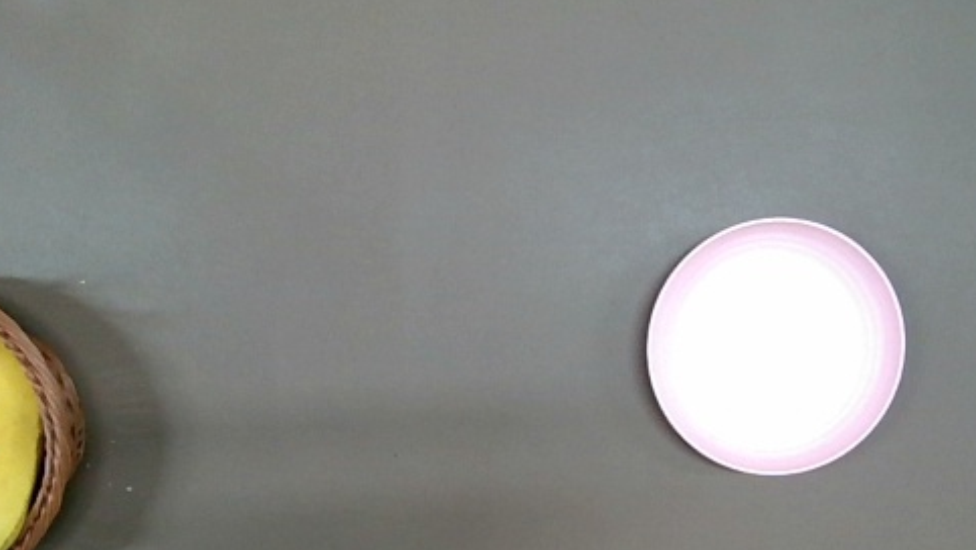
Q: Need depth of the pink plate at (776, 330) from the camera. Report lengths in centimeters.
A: 61.1 cm.
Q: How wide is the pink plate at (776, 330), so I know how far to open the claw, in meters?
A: 0.199 m.
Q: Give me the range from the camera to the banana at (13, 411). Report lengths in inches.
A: 22.4 in.
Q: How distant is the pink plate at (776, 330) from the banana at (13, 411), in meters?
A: 0.575 m.
